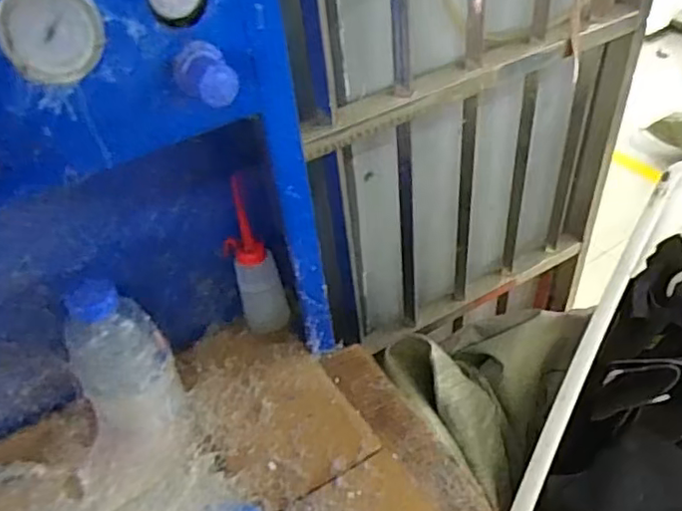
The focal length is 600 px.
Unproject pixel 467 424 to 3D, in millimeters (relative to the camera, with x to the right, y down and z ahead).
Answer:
(145, 196, 668)

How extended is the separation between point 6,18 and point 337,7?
14.46 inches

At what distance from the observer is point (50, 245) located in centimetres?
55.1

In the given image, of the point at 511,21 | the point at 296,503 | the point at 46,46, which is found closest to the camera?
the point at 46,46

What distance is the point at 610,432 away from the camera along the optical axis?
666 mm

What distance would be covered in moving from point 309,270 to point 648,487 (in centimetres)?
42.7

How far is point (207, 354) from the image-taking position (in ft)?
2.242

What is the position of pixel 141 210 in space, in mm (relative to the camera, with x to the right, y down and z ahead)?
(-190, -39, 587)

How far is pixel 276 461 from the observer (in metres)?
0.578

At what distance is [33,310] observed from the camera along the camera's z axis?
0.577 m

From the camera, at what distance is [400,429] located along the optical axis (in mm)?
601

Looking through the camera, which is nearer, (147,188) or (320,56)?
(147,188)

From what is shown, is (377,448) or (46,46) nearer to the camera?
(46,46)

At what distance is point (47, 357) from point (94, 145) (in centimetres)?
28.3

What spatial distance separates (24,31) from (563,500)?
66.5 centimetres

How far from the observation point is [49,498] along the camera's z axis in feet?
1.871

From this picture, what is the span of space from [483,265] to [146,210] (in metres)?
0.597

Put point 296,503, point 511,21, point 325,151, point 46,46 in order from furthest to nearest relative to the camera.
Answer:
point 511,21 → point 325,151 → point 296,503 → point 46,46

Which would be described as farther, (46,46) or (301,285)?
(301,285)

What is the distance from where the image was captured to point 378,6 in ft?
2.206

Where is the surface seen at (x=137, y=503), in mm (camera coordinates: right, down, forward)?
(-194, 238, 553)

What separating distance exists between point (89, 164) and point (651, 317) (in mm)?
644

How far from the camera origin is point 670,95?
225.8cm
